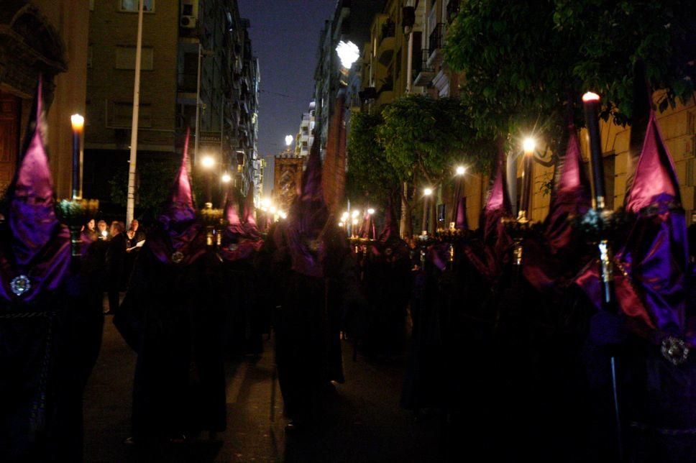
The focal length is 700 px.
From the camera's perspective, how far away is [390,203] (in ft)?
43.8

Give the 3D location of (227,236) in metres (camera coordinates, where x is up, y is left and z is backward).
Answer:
(-0.08, 2.02, -11.77)

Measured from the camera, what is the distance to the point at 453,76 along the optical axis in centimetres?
2994

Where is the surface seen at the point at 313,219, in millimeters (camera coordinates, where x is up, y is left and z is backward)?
(117, 338, -6945)

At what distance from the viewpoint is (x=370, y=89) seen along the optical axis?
190 ft

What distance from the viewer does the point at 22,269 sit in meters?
4.47

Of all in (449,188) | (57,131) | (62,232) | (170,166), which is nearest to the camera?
(62,232)

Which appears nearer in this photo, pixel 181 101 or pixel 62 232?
pixel 62 232

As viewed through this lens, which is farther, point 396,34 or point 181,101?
point 396,34

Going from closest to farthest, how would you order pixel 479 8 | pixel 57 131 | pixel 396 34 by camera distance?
pixel 479 8
pixel 57 131
pixel 396 34

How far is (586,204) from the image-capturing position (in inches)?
192

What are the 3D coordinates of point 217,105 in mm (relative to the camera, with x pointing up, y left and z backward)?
(10419, 10775, -57906)

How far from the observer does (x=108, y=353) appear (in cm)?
1012

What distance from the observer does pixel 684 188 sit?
38.4ft

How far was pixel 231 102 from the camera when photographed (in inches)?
2640

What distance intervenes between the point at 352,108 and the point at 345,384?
66.0 m

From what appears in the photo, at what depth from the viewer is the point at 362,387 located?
8508 millimetres

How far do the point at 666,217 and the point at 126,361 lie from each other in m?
7.55

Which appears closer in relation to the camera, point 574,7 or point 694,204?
point 574,7

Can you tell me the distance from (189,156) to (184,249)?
4.02 feet

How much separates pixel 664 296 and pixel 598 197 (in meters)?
0.70

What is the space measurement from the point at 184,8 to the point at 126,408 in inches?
1496

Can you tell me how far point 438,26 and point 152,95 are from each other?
56.0 ft
